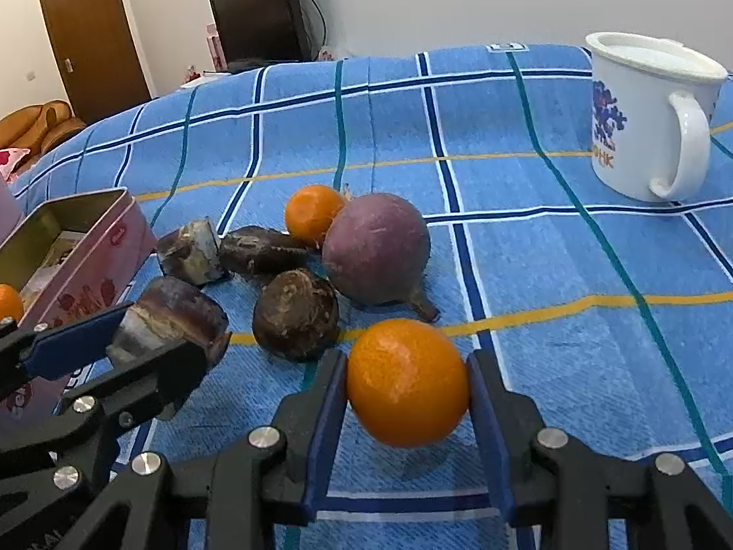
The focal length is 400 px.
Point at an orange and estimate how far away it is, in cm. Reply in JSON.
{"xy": [408, 391], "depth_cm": 10.3}
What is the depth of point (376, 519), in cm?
11.5
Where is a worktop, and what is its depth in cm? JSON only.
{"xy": [629, 331], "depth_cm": 15.2}
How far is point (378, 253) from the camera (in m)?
0.160
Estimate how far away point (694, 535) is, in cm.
4.6
